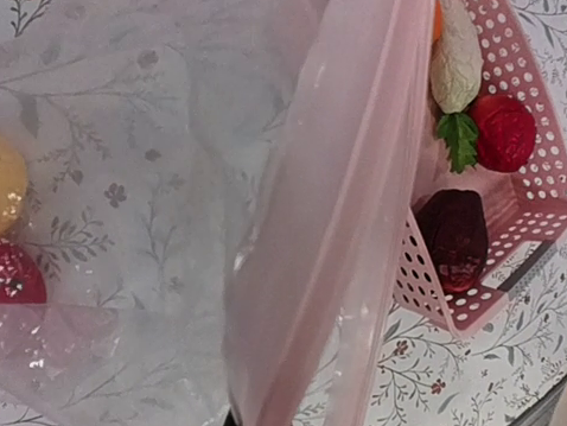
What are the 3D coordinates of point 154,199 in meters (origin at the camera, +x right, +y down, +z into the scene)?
(-0.092, -0.009, 0.281)

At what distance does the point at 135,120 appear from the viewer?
0.28 m

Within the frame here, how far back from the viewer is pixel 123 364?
0.27 metres

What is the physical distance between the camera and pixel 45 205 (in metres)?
0.25

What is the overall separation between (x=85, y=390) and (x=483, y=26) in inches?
18.59

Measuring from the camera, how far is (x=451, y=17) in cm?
30.9

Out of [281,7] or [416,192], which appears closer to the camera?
[281,7]

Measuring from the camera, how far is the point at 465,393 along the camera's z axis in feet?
1.25

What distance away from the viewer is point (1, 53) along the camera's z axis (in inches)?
9.42

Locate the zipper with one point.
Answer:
(326, 235)

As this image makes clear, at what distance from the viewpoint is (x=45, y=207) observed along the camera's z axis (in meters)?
0.25

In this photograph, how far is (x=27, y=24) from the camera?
0.24m

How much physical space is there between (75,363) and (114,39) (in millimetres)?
247

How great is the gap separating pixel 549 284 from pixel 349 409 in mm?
300

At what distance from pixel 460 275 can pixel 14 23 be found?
15.69 inches

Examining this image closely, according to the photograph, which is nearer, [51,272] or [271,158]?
[51,272]

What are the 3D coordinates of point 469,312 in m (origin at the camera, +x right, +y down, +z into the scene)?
(0.144, 0.077, 0.285)

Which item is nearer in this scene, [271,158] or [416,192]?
[271,158]
